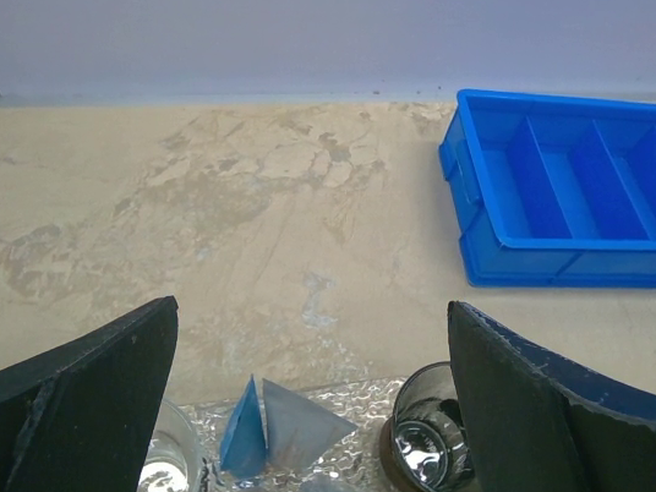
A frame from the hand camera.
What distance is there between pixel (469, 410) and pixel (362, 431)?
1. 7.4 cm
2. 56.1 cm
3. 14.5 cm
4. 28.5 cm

4

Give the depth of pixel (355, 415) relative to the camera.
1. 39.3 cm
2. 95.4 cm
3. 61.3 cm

1

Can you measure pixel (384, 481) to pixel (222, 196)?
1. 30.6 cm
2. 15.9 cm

1

